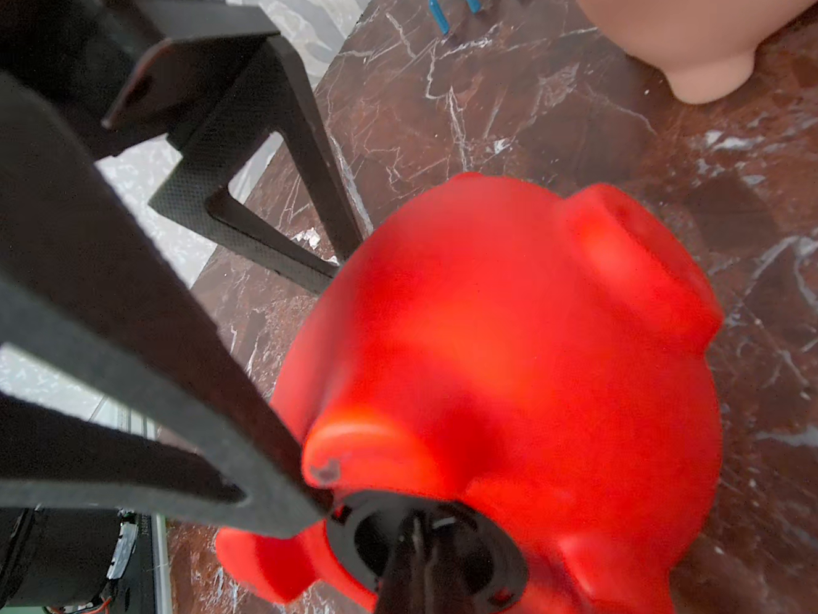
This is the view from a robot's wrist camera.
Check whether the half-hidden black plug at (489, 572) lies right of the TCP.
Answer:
yes
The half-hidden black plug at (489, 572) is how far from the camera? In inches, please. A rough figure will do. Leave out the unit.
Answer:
3
